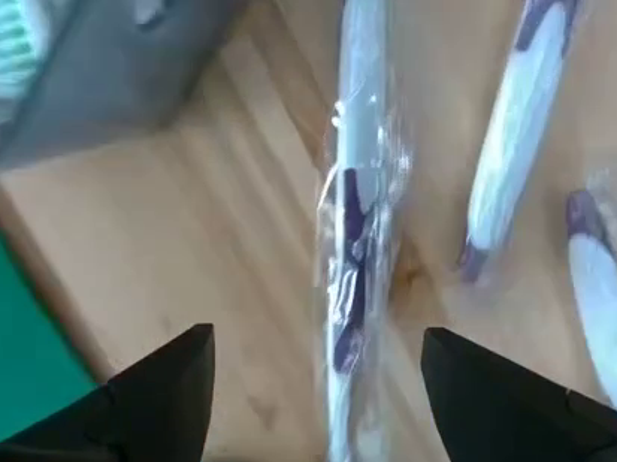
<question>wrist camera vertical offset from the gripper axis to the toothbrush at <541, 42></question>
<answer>Just 6.9 cm up.</answer>
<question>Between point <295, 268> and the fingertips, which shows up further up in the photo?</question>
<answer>In the photo, point <295, 268> appears further up.</answer>
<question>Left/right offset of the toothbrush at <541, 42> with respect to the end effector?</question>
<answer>It comes to 5.6 cm right.</answer>
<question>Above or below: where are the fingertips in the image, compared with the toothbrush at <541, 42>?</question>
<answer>The fingertips appear below the toothbrush at <541, 42> in the image.</answer>
